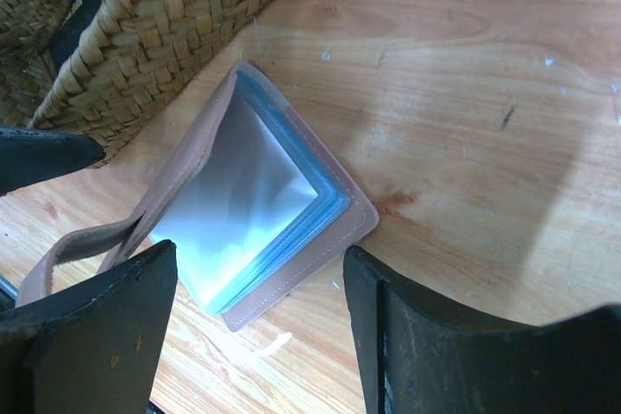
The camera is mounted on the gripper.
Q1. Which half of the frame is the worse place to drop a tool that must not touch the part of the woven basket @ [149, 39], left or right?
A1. left

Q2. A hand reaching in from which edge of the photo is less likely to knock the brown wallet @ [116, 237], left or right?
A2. right

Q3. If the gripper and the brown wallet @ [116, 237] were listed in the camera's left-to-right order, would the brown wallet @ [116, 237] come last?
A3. no

